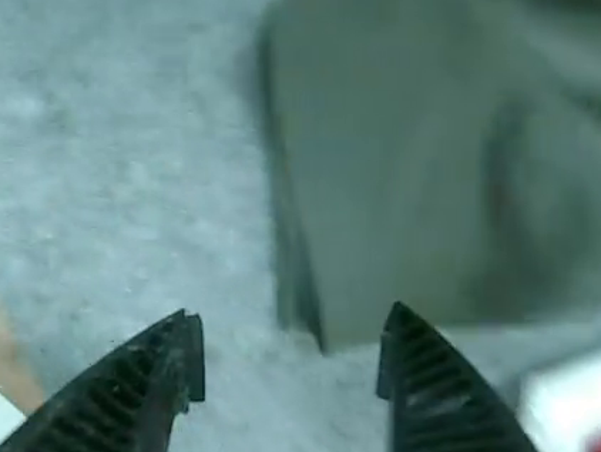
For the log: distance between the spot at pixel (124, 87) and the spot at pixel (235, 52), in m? Just about 0.033 meters.
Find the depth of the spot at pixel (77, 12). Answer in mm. That's 174 millimeters.
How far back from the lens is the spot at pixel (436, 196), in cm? Close to 21.0 centimeters.
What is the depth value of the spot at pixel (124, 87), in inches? The depth is 7.2 inches.
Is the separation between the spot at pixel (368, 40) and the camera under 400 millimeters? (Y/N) Y.
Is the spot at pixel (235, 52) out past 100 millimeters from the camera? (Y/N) Y.
